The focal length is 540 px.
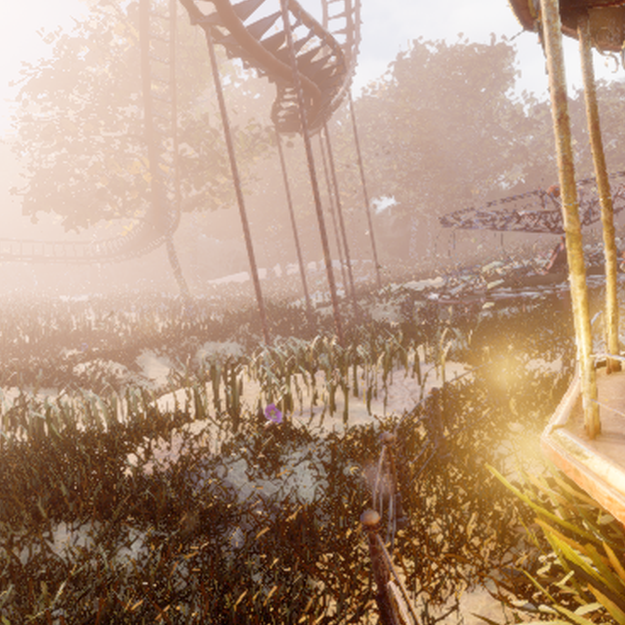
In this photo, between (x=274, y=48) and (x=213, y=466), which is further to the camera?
(x=274, y=48)

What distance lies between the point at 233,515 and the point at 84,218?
30.7 meters

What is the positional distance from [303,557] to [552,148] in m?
87.4

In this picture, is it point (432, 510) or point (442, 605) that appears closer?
point (442, 605)

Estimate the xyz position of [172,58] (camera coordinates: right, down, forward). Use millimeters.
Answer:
(-6735, -11699, 26423)

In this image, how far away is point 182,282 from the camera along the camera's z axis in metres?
36.3

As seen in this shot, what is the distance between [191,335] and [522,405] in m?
15.9

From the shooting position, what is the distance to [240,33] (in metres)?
13.7

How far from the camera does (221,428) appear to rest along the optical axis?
8.38 m

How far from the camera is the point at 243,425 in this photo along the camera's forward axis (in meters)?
8.35

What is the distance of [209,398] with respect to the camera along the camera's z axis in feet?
40.4

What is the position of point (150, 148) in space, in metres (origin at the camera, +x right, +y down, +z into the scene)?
(-8.88, -8.61, 29.64)

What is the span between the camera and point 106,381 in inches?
679

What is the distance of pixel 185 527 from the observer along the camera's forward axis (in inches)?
235

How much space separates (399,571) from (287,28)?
1287 centimetres

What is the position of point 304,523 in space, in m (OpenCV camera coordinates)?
(-0.12, 2.64, 6.50)

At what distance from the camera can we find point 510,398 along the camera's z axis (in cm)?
1008

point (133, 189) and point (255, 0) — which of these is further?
point (133, 189)

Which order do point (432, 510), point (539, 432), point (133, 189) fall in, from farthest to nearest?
point (133, 189), point (539, 432), point (432, 510)

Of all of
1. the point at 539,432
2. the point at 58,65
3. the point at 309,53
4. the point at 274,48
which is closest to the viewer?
the point at 539,432

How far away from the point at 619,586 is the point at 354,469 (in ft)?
15.1

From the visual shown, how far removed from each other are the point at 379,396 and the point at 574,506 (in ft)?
23.7

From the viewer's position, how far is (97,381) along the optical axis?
18058 millimetres
